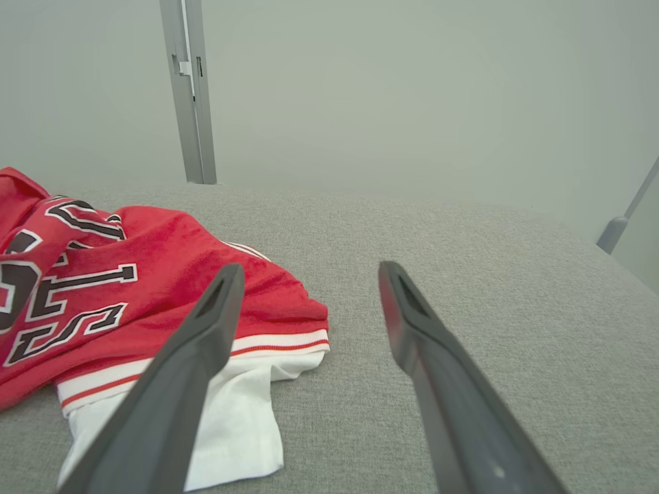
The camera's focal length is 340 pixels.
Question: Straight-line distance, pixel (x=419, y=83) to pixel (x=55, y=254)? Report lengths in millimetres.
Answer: 677 mm

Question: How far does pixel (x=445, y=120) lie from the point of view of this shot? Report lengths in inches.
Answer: 28.0 in

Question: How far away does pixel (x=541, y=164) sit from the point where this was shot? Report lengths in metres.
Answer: 0.764 m

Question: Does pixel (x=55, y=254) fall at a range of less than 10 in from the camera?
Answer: Yes

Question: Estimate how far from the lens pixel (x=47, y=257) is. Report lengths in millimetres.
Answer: 180 mm

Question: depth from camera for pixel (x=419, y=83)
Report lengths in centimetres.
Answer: 67.3 cm

